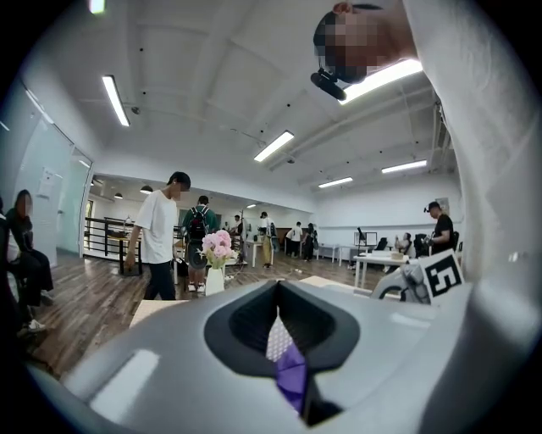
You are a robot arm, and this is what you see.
Camera distance of the flower vase near (217, 255)? Answer: 0.44 metres.
Would you say pixel (207, 211) or pixel (377, 141) is farther from the camera? Answer: Pixel (377, 141).
Looking from the camera, how much further away is pixel (352, 213) than pixel (270, 268)? Answer: 0.87 metres.
